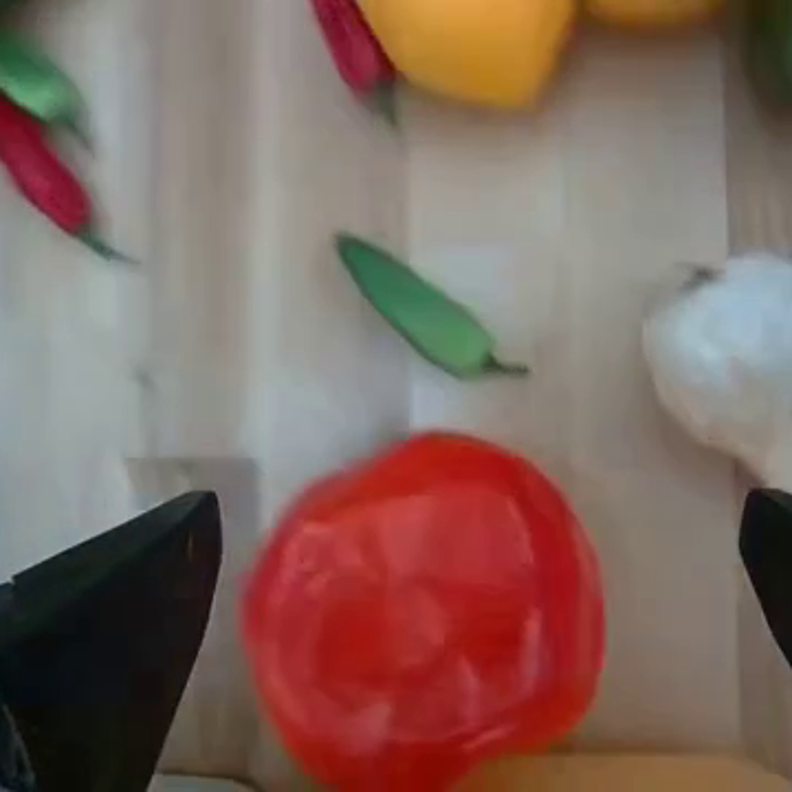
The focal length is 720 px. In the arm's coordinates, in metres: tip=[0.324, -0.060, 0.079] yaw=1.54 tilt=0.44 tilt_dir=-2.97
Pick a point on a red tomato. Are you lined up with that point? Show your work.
Red tomato: pixel (425, 608)
Spot straight below the gripper: (483, 510)
Offset right in the picture ~ -0.011 m
Offset up in the picture ~ -0.019 m
Picture right, in the arm's axes = (cos(yaw), sin(yaw)) = (cos(1.54), sin(1.54)) = (0.031, 1.000)
Picture up, in the arm's axes = (-sin(yaw), cos(yaw)) = (-1.000, 0.031)
Move = offset right * picture right + offset up * picture up = -0.011 * (0.031, 1.000) + (-0.019) * (-1.000, 0.031) = (0.019, -0.012) m
Goal = tip + move = (0.324, -0.060) + (0.019, -0.012) = (0.343, -0.072) m
Length of the move = sqrt(0.019**2 + (-0.012)**2) = 0.022 m
Lined up (within 0.02 m)? 0.022 >= 0.02, so no
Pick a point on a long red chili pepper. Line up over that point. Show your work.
Long red chili pepper: pixel (45, 179)
Spot straight below the gripper: (483, 510)
Offset right in the picture ~ -0.125 m
Offset up in the picture ~ 0.092 m
Picture right, in the arm's axes = (cos(yaw), sin(yaw)) = (cos(1.54), sin(1.54)) = (0.031, 1.000)
Picture up, in the arm's axes = (-sin(yaw), cos(yaw)) = (-1.000, 0.031)
Move = offset right * picture right + offset up * picture up = -0.125 * (0.031, 1.000) + 0.092 * (-1.000, 0.031) = (-0.096, -0.122) m
Goal = tip + move = (0.324, -0.060) + (-0.096, -0.122) = (0.228, -0.182) m
Length of the move = sqrt((-0.096)**2 + (-0.122)**2) = 0.155 m
Lined up before the move (within 0.02 m)? 0.155 >= 0.02, so no
